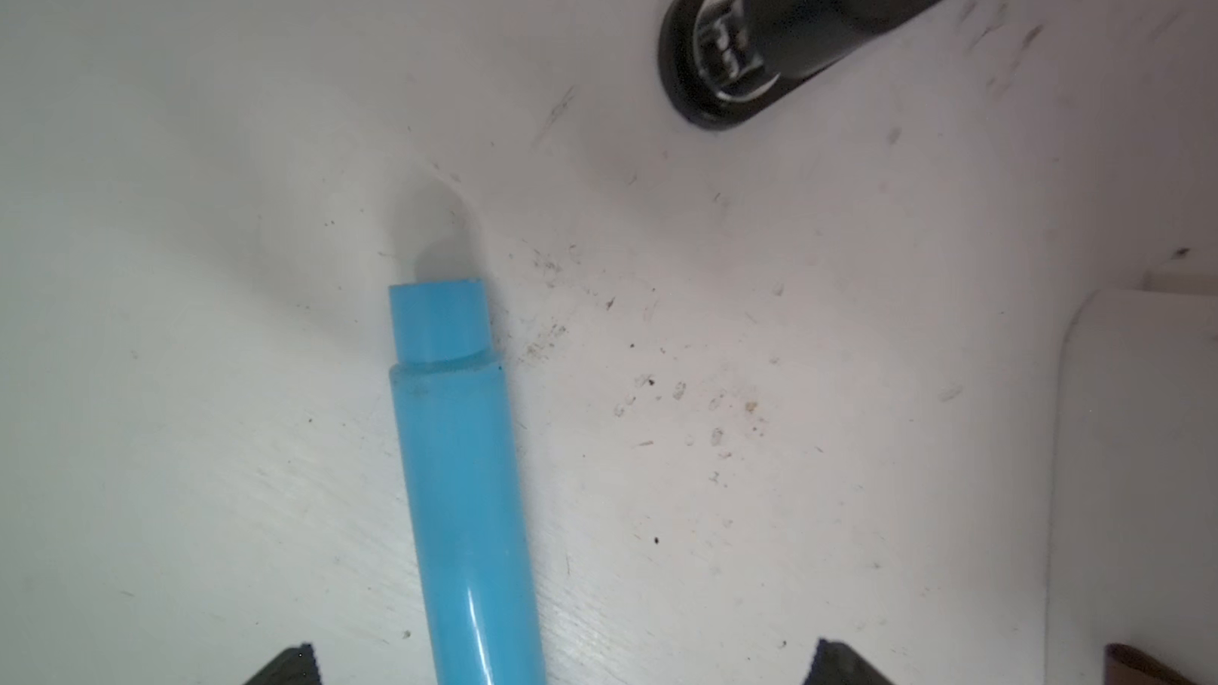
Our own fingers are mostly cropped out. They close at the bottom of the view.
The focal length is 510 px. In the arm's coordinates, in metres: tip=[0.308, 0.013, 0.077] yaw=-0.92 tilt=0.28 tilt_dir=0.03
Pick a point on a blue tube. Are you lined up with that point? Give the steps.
Blue tube: pixel (448, 377)
Where the gripper would land: (530, 491)
Gap right in the picture ≈ -0.022 m
Gap up in the picture ≈ 0.043 m
Picture right, in the arm's axes = (cos(yaw), sin(yaw)) = (cos(-0.92), sin(-0.92)) = (0.606, -0.796)
Picture up, in the arm's axes = (-sin(yaw), cos(yaw)) = (0.796, 0.606)
Move = gap right × picture right + gap up × picture up = -0.022 × (0.606, -0.796) + 0.043 × (0.796, 0.606) = (0.021, 0.044) m
Target = tip + move = (0.308, 0.013) + (0.021, 0.044) = (0.329, 0.057) m
Distance to move = √(0.021² + 0.044²) = 0.049 m
Lined up (within 0.02 m)? 0.049 ≥ 0.02, so no
